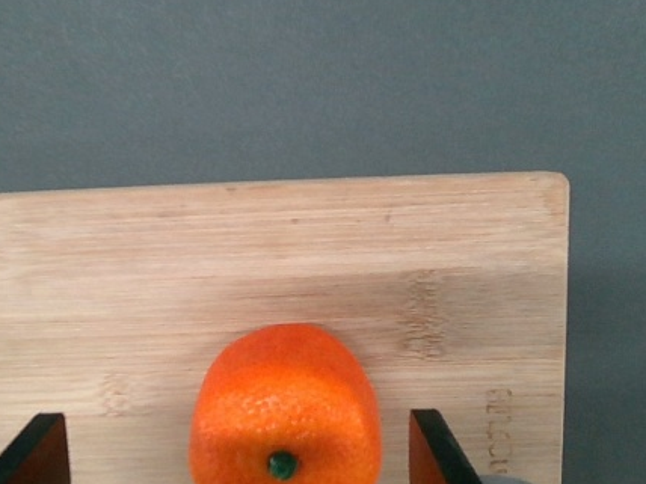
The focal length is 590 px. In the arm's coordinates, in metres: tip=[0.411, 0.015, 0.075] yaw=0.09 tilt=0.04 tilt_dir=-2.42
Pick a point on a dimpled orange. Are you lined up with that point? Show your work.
Dimpled orange: pixel (286, 433)
Where the gripper would land: (246, 423)
Gap right in the picture ≈ 0.012 m
Gap up in the picture ≈ -0.003 m
Picture right, in the arm's axes = (cos(yaw), sin(yaw)) = (cos(0.09), sin(0.09)) = (0.996, 0.090)
Picture up, in the arm's axes = (-sin(yaw), cos(yaw)) = (-0.090, 0.996)
Move = gap right * picture right + gap up * picture up = 0.012 * (0.996, 0.090) + (-0.003) * (-0.090, 0.996) = (0.012, -0.002) m
Goal = tip + move = (0.411, 0.015) + (0.012, -0.002) = (0.423, 0.013) m
Length of the move = sqrt(0.012^2 + (-0.002)^2) = 0.012 m
Lined up (within 0.02 m)? 0.012 < 0.02, so yes
